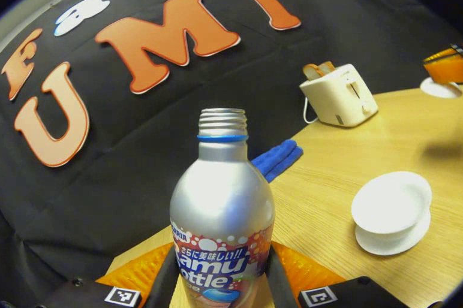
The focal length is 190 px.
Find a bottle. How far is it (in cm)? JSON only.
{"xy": [221, 202], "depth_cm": 8.7}
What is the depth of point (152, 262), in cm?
10.0
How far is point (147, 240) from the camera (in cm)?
52.4
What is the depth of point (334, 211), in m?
0.228
